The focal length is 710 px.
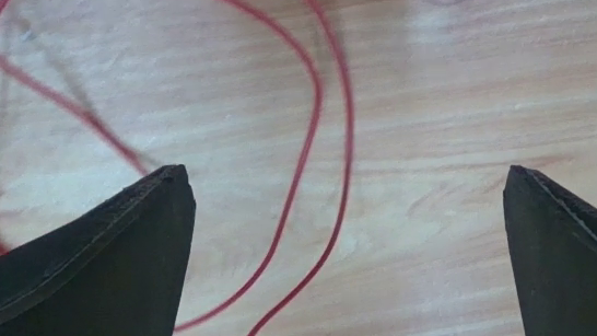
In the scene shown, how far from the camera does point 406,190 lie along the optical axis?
238 millimetres

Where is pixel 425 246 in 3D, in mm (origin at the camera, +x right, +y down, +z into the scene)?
(45, 27, 250)

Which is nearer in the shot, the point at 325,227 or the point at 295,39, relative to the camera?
the point at 295,39

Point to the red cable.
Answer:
(350, 134)

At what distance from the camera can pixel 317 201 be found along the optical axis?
9.40 inches

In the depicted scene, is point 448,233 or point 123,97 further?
point 448,233

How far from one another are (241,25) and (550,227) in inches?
4.77

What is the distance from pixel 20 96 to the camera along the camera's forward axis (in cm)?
21.7

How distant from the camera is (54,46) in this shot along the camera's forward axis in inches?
8.21

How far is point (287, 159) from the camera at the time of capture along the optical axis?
23.0 centimetres

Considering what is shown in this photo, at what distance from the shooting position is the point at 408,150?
23.0 cm

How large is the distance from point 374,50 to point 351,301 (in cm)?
9.7

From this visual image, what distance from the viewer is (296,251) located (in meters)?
0.249

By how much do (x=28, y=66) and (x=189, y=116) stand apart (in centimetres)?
4.9

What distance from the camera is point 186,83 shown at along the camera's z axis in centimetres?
21.6

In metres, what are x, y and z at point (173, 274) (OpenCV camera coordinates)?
(-0.023, 0.020, 0.137)

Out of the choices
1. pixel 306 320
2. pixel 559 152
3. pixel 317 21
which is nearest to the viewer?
pixel 317 21

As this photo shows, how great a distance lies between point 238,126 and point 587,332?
5.67 inches
